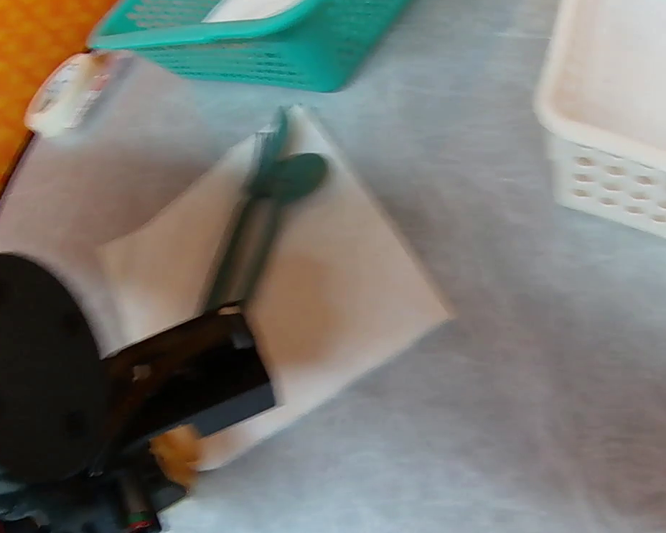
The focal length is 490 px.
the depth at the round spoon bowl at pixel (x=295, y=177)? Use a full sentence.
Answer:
The round spoon bowl at pixel (x=295, y=177) sits 314 mm from the camera.
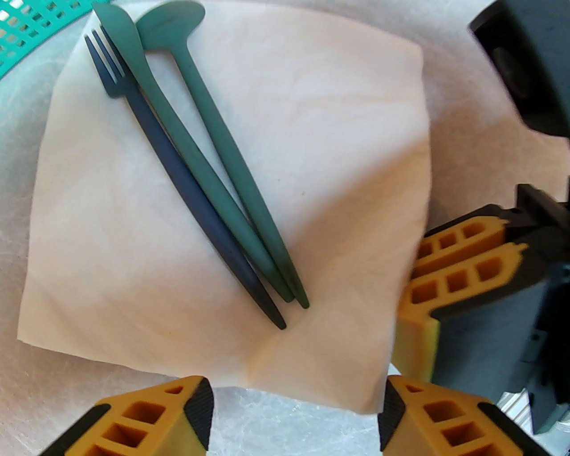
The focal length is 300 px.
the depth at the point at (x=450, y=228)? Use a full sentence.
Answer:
The point at (x=450, y=228) sits 112 mm from the camera.
